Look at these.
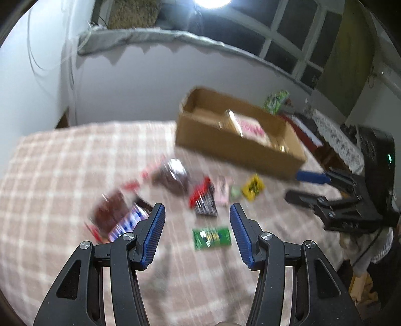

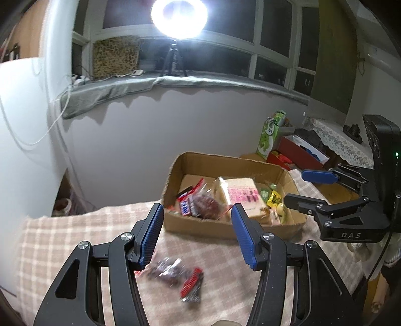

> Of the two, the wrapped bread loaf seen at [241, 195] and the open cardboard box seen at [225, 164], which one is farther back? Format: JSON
{"estimate": "open cardboard box"}
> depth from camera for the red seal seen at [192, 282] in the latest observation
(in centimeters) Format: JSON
{"estimate_cm": 17.2}
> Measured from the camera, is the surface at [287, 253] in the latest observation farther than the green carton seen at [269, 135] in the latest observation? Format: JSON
{"estimate": false}
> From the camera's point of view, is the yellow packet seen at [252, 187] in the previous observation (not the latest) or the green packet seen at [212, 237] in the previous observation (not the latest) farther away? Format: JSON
{"estimate": "yellow packet"}
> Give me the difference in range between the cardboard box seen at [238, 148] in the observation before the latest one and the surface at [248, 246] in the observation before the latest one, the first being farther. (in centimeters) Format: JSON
{"estimate_cm": 17.4}
